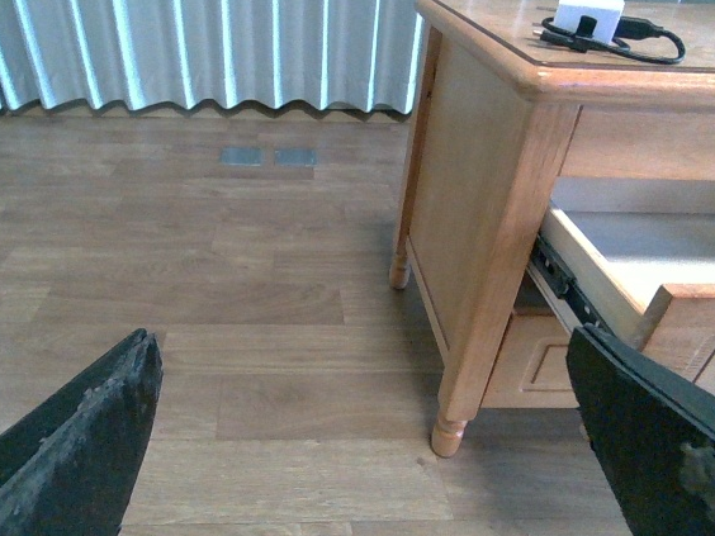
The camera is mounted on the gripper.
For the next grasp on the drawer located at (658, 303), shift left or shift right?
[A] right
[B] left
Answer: A
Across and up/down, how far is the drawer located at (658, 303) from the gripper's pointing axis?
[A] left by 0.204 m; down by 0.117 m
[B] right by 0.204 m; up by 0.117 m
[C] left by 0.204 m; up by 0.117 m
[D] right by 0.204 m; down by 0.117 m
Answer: D
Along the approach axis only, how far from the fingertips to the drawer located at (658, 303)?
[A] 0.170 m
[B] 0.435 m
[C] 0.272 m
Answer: A
